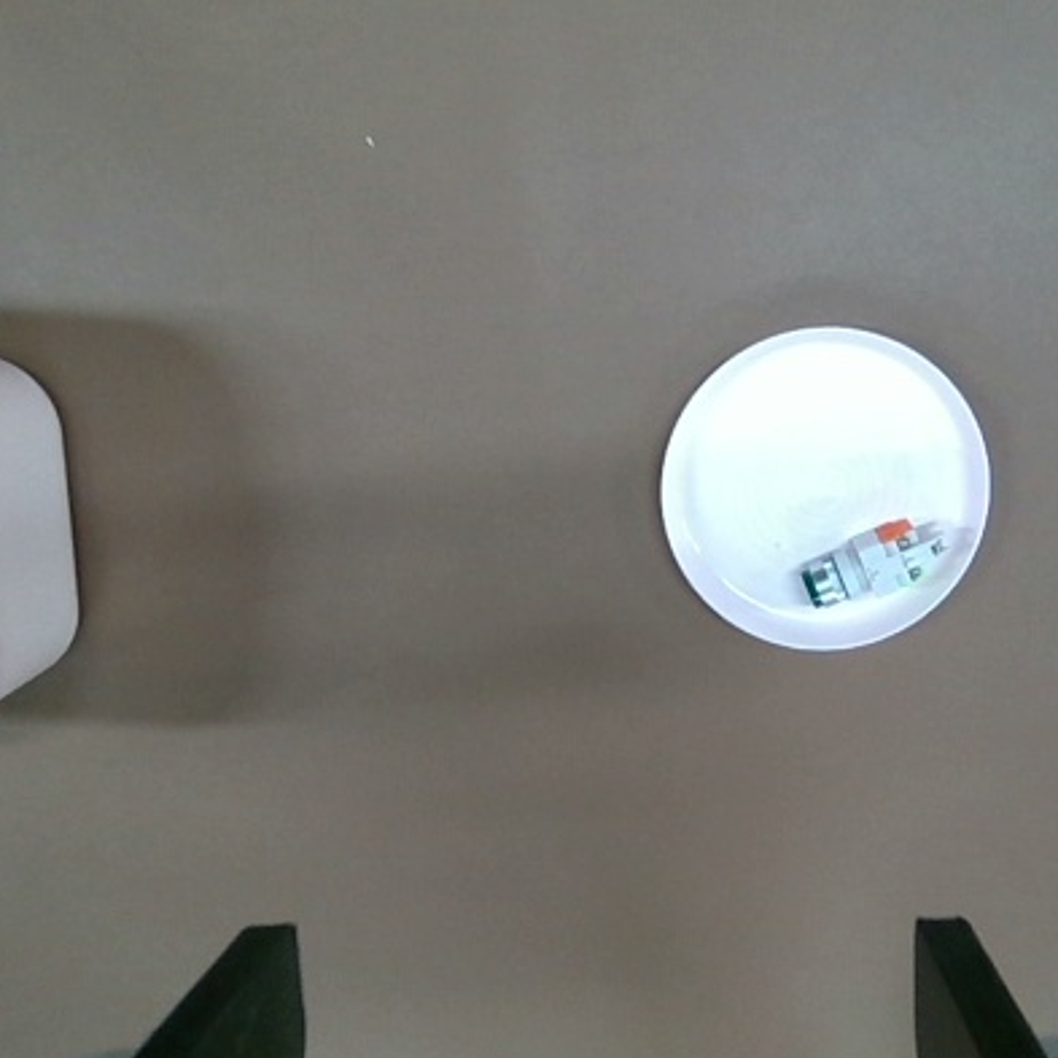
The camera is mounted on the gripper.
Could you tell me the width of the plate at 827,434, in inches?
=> The real width of the plate at 827,434 is roughly 7.3 inches.
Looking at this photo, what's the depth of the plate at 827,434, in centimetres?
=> The distance from the camera to the plate at 827,434 is 59.6 centimetres.
